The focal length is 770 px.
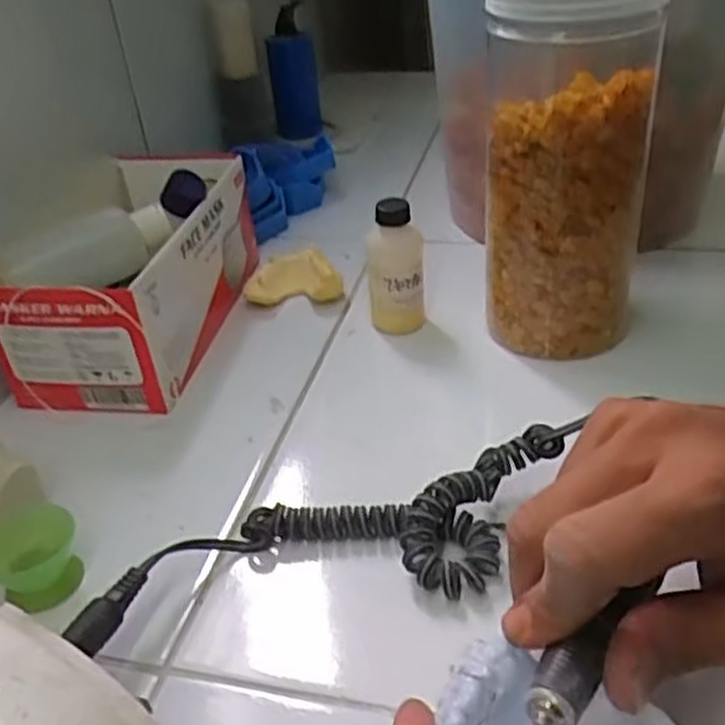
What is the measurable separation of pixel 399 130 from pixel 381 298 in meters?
0.464

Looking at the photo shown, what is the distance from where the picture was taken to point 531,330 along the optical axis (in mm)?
468

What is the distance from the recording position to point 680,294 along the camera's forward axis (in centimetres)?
52.9

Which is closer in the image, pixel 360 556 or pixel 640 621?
pixel 640 621

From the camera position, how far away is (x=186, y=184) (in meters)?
0.505

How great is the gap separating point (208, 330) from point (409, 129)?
49.9cm

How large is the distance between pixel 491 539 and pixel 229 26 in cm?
58.4

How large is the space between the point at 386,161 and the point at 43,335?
1.547 feet

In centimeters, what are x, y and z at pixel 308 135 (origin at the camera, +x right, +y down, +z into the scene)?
(-6.0, -24.9, 85.1)

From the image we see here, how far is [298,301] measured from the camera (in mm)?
551

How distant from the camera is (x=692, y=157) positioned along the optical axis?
569 millimetres

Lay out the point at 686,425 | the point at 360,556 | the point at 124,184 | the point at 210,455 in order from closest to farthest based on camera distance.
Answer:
the point at 686,425
the point at 360,556
the point at 210,455
the point at 124,184

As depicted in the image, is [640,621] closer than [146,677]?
Yes

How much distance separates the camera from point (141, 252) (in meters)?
0.477

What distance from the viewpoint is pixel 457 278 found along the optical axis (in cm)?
64.9

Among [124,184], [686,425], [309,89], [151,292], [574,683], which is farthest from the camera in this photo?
[309,89]

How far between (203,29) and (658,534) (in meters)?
0.665

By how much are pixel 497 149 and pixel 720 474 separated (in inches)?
9.99

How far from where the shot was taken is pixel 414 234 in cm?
47.8

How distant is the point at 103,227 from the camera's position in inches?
18.45

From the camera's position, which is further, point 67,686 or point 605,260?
point 605,260

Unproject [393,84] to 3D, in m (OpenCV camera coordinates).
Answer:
(0.041, -0.366, 1.023)

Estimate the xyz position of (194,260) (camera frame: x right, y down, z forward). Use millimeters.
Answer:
(-105, -64, 484)
